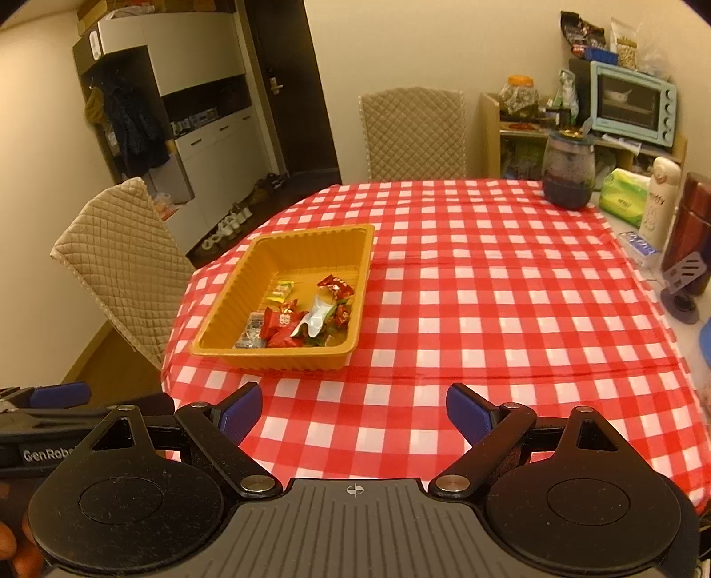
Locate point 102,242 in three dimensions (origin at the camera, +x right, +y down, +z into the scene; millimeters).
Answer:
(-764, -196, 779)

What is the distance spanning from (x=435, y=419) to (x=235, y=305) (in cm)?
32.1

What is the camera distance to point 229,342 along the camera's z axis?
445mm

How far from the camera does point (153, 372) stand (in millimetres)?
1551

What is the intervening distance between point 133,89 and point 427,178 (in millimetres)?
2127

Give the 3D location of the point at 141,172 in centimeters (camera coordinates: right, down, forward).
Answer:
(-151.4, -95.5, 187.0)

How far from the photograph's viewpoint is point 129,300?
0.867m

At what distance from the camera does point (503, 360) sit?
36.9 cm

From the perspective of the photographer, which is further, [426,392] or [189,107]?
[189,107]

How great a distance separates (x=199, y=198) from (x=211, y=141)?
52.0 centimetres

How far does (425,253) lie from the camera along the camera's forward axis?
1.830 ft

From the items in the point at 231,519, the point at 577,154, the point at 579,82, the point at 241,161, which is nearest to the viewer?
the point at 231,519

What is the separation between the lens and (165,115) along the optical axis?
5.893 ft

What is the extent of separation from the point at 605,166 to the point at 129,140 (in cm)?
271.8

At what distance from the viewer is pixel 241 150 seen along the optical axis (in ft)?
8.956

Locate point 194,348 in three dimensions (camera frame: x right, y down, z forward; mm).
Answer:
(-202, 53, 383)

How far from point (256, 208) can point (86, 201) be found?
157.4 cm

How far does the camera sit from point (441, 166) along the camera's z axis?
50.71 inches

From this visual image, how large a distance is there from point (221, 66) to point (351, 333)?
311.3 cm

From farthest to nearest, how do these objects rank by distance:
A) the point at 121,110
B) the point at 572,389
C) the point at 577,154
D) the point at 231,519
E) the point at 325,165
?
the point at 325,165
the point at 121,110
the point at 577,154
the point at 572,389
the point at 231,519

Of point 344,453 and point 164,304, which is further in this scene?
point 164,304

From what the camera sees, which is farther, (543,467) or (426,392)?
(426,392)

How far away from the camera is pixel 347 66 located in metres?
1.269
